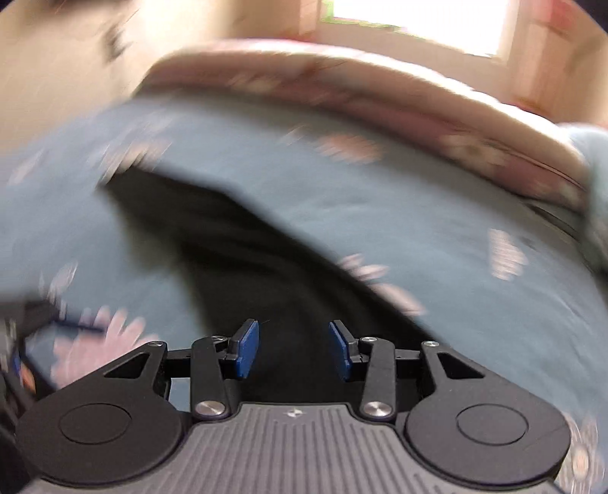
Query: Estimate the true distance between point <483, 109> and the dark cloth at <236, 243>. Answer in metres. Tell me briefly.
Result: Straight line: 0.693 meters.
Query: What distance separates the dark cloth at <236, 243> from the camera in metres? Tell me briefly.
Result: Roughly 0.355 meters.
Query: Which of point <320, 429> and point <108, 350> is at the greater distance from the camera? Tell me briefly.
Result: The more distant is point <108, 350>.
